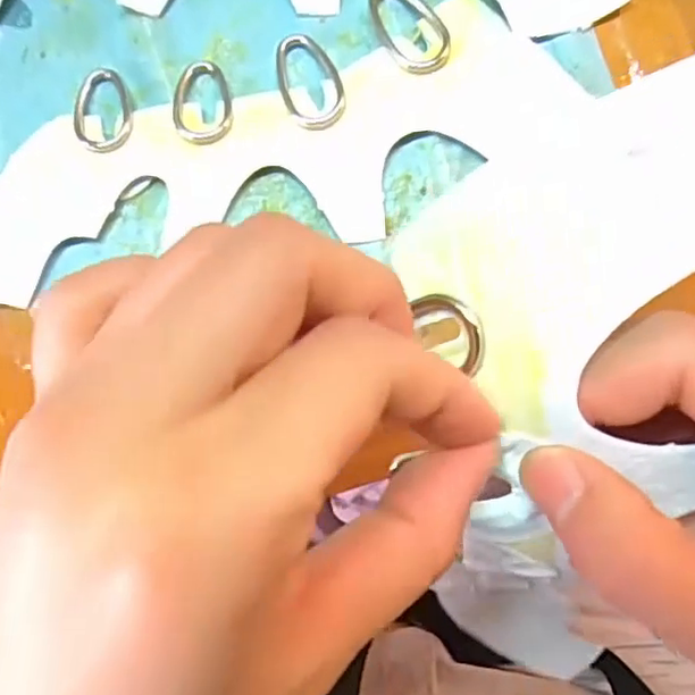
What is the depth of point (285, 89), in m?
0.222
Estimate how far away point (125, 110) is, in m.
0.226
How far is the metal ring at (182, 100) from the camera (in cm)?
22.5
